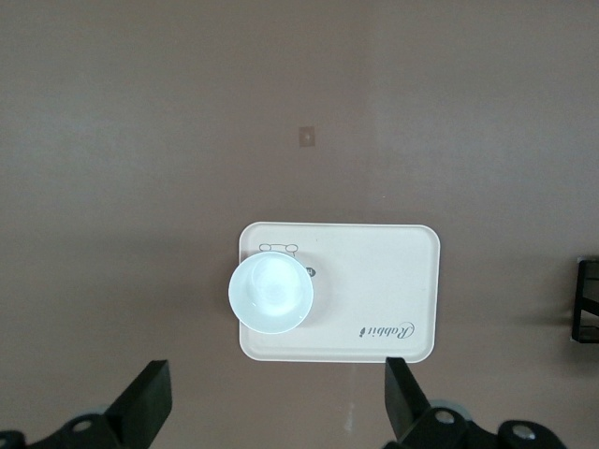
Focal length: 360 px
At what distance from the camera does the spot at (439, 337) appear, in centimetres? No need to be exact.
Depth: 57 cm.
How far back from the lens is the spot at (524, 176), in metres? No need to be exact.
The camera is 0.55 m from the spot at (524, 176).
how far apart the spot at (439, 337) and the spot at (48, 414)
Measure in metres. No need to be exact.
Roughly 0.65 m.
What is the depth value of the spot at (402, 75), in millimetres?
About 533 mm from the camera.
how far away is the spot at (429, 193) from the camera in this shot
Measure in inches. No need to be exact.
Somewhere near 22 in.
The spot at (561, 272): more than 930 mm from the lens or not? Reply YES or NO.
NO
